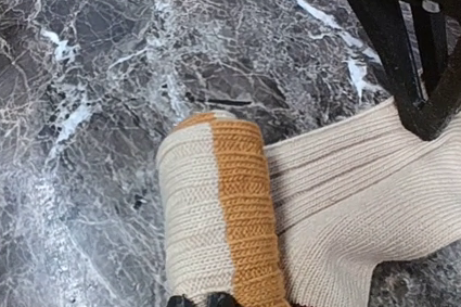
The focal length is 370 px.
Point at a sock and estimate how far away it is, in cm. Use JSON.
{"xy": [222, 248], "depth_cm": 9.2}
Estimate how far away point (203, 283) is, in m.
0.088
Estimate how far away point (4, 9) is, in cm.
19.0
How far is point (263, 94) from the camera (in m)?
0.149
